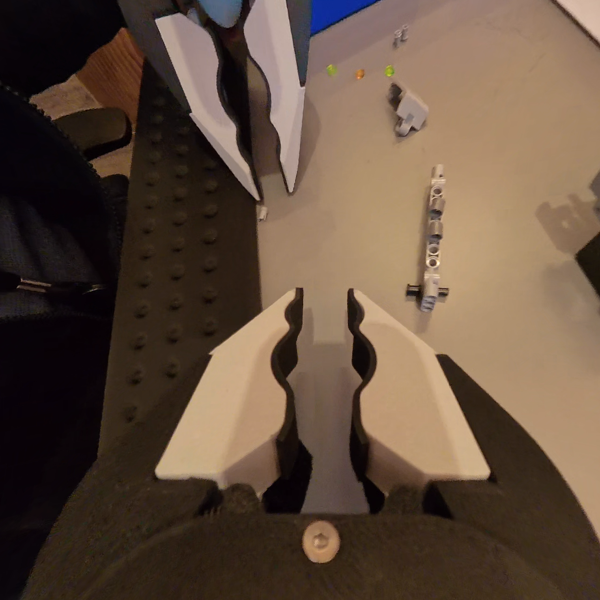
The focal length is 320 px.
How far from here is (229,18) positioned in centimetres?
20.3

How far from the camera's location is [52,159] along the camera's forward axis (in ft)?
0.747

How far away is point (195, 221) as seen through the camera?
9.11 inches

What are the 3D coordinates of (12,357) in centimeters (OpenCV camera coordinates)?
(-15.4, 3.3, 18.5)

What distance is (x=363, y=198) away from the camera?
229mm

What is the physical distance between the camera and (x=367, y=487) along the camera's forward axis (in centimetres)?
15.5

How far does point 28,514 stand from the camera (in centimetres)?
20.3

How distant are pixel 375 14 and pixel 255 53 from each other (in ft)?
0.647

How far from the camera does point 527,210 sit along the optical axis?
19.3 cm

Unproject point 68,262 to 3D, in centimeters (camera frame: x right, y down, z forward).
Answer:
(-16.6, -2.6, 25.0)

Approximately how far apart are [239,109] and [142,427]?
0.922 ft

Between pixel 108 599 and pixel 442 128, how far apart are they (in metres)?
0.287

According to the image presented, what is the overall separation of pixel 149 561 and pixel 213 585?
1.1cm

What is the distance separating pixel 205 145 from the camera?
260 mm

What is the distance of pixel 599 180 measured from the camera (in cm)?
14.3

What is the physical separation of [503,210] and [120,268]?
0.843 feet

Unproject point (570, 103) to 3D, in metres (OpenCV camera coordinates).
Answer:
(0.189, -0.135, 0.215)

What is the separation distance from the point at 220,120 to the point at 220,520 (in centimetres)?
21.2
